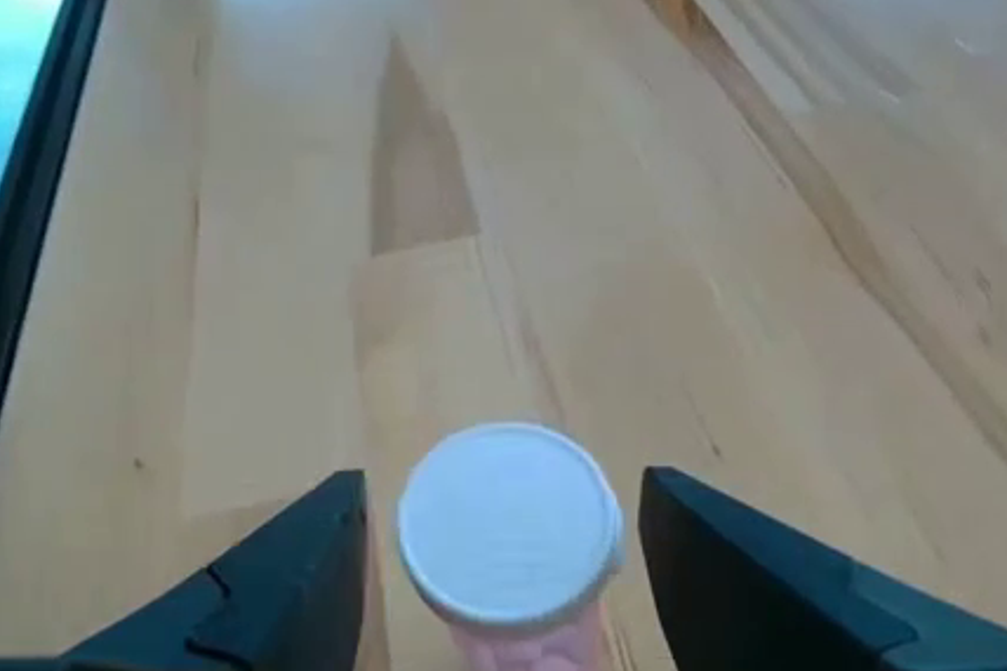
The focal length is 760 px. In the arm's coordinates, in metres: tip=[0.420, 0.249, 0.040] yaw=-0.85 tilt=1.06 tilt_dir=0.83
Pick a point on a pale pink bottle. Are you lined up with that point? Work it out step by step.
Pale pink bottle: pixel (509, 512)
Spot straight below the gripper: (517, 497)
Error right in the image ≈ 0.000 m
Error up in the image ≈ -0.011 m
Image right, in the arm's axes = (cos(yaw), sin(yaw)) = (cos(-0.85), sin(-0.85)) = (0.660, -0.751)
Image up, in the arm's axes = (-sin(yaw), cos(yaw)) = (0.751, 0.660)
Move = error right × image right + error up × image up = 0.000 × (0.660, -0.751) + (-0.011) × (0.751, 0.660) = (-0.008, -0.007) m
New position = tip + move = (0.420, 0.249) + (-0.008, -0.007) = (0.412, 0.242) m
Length of the move = √((-0.008)² + (-0.007)²) = 0.011 m
Lined up (within 0.02 m)? 0.011 < 0.02, so yes
